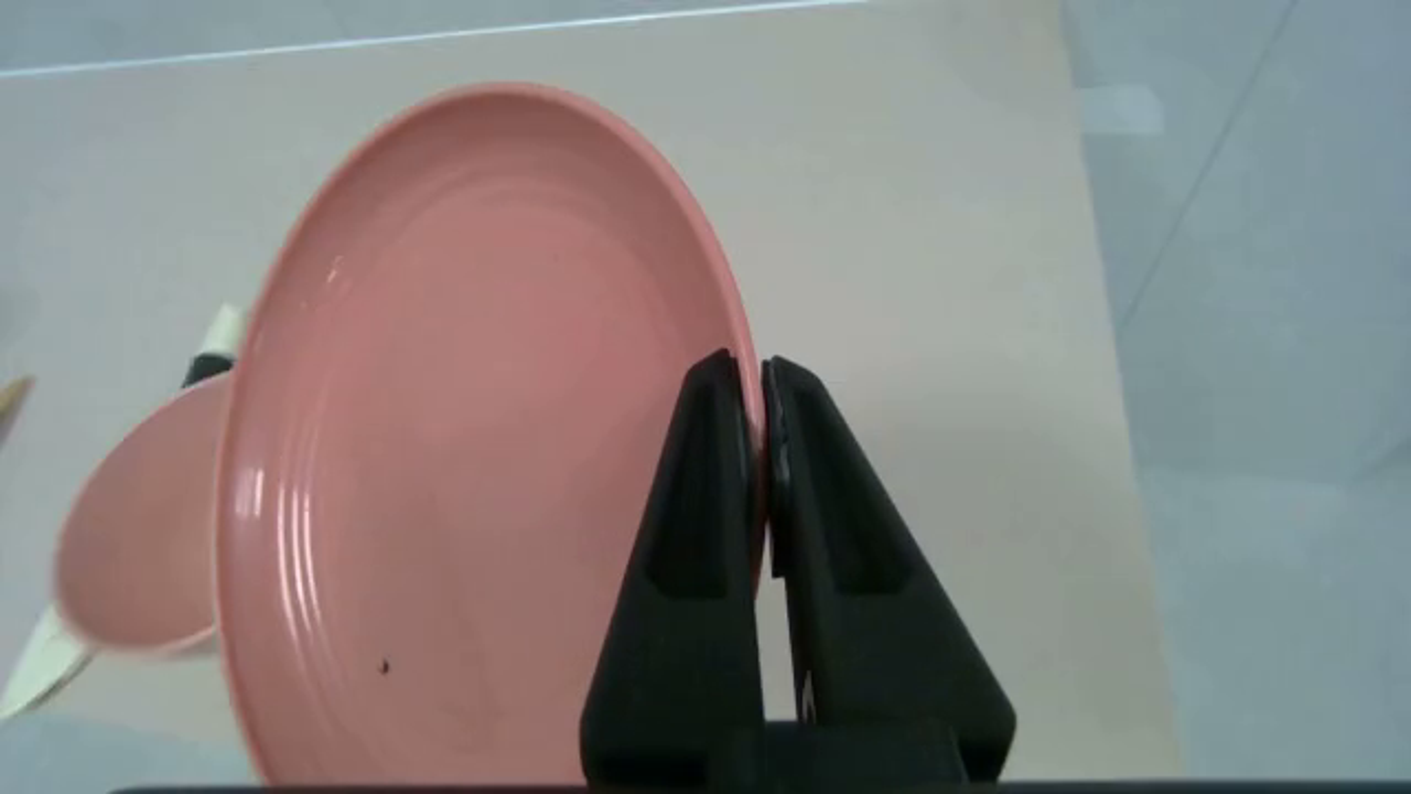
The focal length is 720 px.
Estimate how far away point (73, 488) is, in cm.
46.2
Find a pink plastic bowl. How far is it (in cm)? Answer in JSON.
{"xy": [122, 561], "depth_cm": 35.7}
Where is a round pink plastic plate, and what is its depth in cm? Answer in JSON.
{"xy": [461, 442], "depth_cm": 17.7}
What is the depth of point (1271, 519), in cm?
103.9
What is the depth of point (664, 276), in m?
0.147
